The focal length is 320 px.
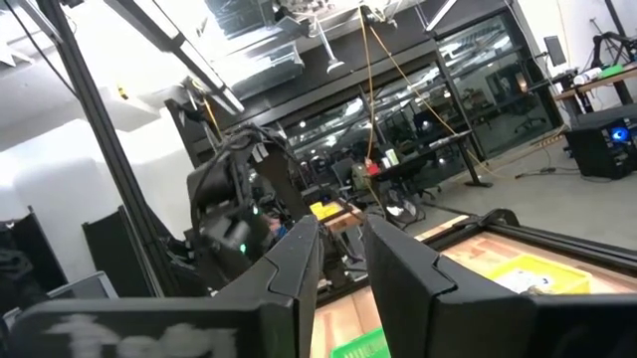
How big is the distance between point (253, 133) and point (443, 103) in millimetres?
4558

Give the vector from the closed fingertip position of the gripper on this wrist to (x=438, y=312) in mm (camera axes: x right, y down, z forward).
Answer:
(12, 7, -49)

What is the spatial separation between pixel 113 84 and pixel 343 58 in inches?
113.22

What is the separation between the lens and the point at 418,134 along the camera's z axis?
4.612 metres

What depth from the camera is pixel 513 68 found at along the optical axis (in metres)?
4.600

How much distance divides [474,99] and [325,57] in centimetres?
218.7

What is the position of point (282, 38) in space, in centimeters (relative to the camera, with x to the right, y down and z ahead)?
(-39.9, -159.8, 371.1)

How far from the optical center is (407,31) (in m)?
4.477

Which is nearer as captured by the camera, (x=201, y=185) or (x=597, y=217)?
(x=201, y=185)

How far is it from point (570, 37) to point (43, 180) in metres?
5.979

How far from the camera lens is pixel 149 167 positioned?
3.509 m

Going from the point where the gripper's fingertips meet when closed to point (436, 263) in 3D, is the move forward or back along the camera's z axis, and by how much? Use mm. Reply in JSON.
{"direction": "back", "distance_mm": 37}

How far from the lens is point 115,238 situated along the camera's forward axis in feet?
11.360

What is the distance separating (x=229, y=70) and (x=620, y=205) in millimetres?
3840

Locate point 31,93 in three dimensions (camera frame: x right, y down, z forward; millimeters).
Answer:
(-2757, -806, 3098)

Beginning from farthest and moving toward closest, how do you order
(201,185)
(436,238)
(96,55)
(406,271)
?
(96,55) → (436,238) → (201,185) → (406,271)

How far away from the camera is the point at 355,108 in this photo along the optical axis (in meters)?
4.560

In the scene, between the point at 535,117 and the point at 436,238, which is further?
the point at 535,117

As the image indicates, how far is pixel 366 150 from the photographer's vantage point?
14.989 feet

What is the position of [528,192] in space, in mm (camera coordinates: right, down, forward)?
(2225, 158, 3389)

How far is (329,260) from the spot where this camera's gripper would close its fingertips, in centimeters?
67.9

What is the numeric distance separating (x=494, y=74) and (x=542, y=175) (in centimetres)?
169.1

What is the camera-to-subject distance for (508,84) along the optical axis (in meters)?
4.598

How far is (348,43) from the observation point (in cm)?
449.5

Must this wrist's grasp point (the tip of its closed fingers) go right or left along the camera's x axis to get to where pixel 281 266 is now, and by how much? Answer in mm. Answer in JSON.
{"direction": "left", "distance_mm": 18}

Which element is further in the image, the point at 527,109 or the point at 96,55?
the point at 527,109

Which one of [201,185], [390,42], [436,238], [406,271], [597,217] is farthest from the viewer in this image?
[390,42]
